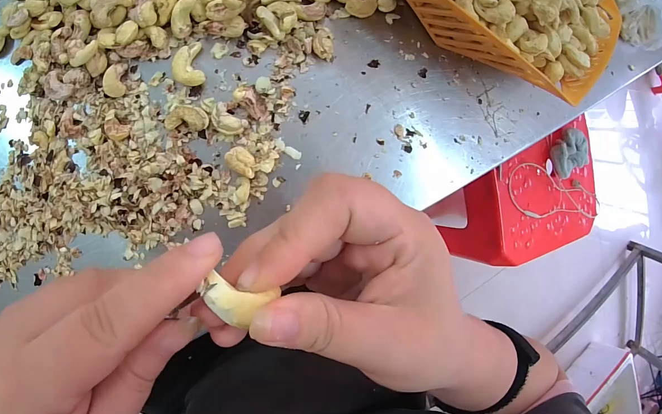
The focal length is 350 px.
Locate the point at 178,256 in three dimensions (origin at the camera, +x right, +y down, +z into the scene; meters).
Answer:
(-0.042, 0.013, 0.088)

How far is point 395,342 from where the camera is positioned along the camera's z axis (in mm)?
108

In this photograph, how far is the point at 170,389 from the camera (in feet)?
1.09

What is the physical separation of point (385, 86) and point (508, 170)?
356mm

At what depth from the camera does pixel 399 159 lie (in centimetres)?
21.8

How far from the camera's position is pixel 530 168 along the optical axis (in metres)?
0.48

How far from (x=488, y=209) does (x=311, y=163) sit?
389 mm

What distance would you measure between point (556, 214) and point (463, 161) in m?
0.42

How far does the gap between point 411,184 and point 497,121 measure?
8.9 cm

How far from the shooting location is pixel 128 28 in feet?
0.51

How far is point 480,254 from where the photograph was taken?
0.54m

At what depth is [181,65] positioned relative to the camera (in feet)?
0.59

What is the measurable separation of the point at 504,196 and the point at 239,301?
487 mm

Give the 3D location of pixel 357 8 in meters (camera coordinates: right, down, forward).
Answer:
(0.022, -0.125, 0.192)

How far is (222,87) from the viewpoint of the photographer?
0.630ft

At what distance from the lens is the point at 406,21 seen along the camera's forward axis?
0.687ft

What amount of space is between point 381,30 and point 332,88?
5.5cm

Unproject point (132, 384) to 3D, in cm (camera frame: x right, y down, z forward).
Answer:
(-6.2, 5.5, 8.6)
